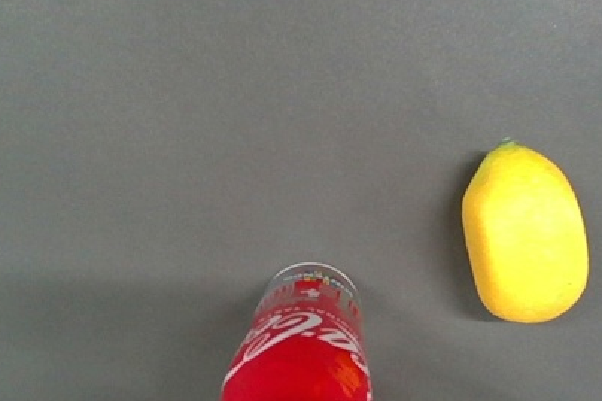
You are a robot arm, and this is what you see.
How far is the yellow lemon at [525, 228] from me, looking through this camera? 24.5 centimeters
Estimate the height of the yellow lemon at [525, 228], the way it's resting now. 4.7 centimeters
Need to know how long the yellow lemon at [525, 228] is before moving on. 8.3 centimeters
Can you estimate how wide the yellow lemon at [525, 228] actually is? 5.0 centimeters
